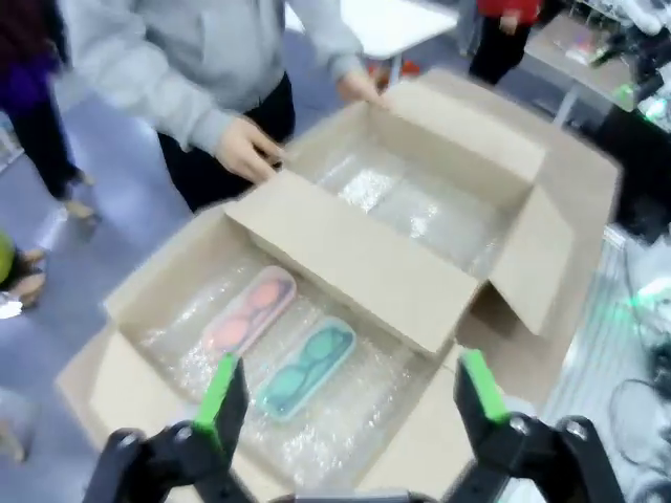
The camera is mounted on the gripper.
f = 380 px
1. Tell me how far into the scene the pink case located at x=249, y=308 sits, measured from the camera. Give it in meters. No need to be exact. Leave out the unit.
0.56
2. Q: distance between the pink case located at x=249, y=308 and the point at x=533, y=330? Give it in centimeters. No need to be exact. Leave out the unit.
42
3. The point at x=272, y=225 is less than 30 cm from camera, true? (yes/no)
No
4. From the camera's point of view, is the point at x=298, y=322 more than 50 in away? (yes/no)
No
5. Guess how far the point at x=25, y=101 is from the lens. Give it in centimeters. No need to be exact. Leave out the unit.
105
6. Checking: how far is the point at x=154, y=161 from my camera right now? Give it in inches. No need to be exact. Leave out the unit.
81
